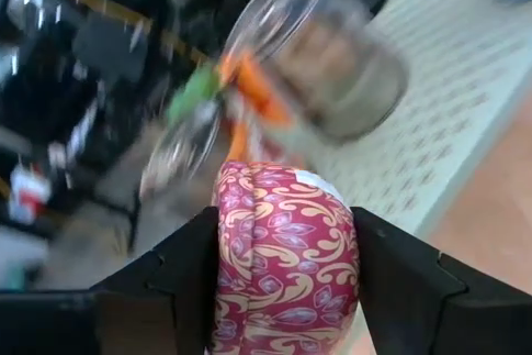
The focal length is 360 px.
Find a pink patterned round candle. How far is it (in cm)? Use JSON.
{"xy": [289, 252], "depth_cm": 8.3}
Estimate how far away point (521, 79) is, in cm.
17.2
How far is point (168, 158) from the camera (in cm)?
22.1
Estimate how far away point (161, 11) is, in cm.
257.9
